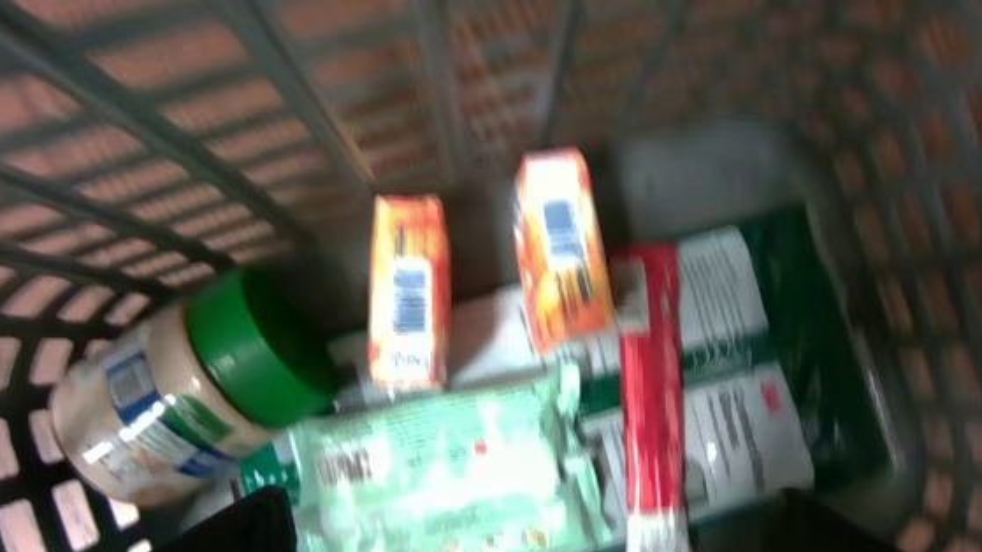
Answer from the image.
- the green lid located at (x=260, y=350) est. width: 2.4 inches
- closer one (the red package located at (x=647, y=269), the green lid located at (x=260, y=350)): the green lid
